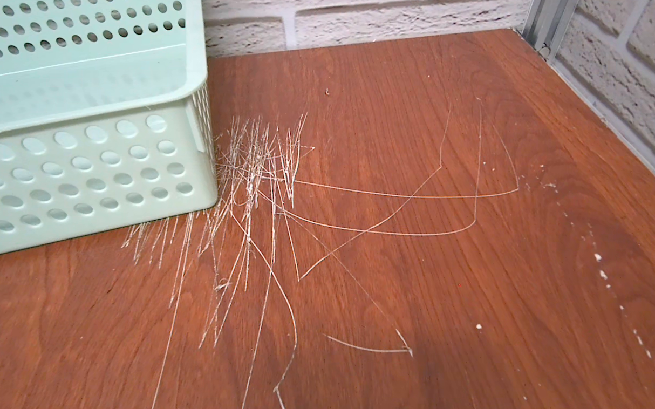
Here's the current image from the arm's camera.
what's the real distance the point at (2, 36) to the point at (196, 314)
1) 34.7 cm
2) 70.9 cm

1

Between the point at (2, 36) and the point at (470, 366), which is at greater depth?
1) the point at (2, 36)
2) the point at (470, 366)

1

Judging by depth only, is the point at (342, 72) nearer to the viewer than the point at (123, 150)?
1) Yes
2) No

2

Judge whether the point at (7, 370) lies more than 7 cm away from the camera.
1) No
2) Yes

2

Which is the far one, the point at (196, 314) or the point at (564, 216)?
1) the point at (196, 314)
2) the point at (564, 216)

2

